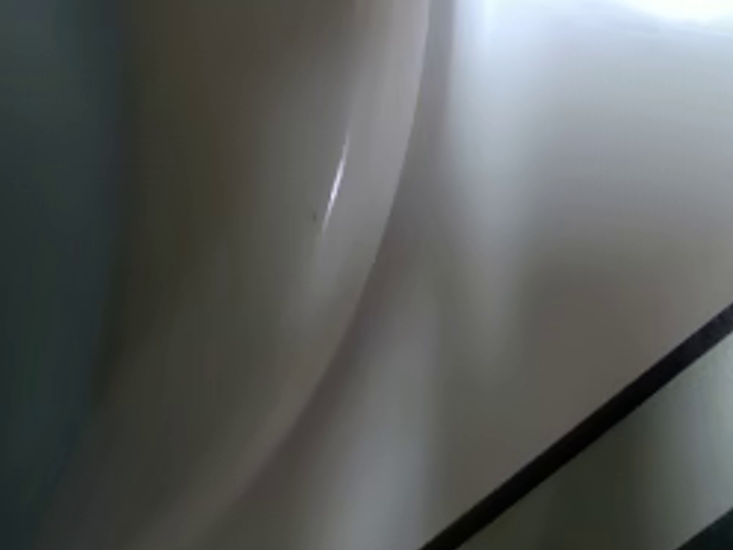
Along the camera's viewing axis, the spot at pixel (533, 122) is 81 mm out.
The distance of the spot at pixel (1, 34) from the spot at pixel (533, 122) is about 48 mm.
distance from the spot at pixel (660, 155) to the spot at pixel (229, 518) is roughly 52 mm
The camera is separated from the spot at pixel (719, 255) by 78 mm.
